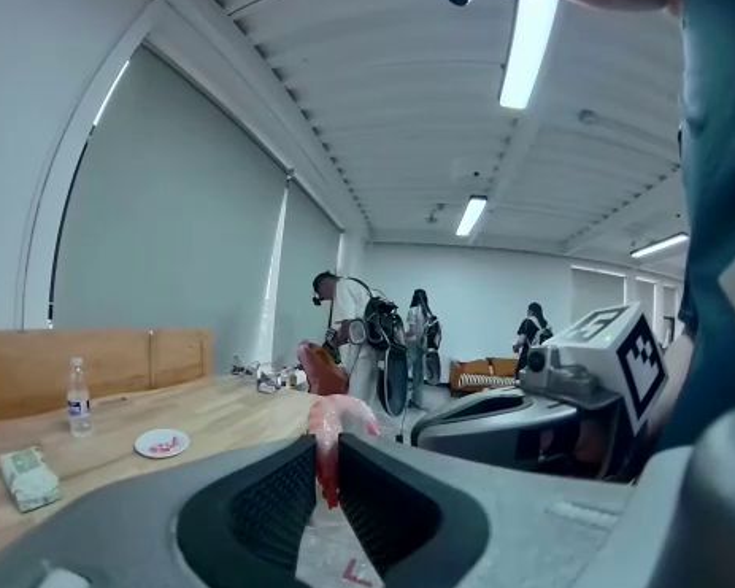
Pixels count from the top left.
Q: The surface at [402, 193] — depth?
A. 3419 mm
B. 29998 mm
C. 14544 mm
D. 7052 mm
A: A
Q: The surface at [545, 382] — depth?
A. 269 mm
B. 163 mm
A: B
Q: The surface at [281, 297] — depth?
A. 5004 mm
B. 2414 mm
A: B
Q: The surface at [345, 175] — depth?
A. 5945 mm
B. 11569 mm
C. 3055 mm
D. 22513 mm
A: C
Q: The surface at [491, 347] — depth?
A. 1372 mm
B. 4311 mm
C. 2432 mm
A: B
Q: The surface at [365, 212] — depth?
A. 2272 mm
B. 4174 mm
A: B
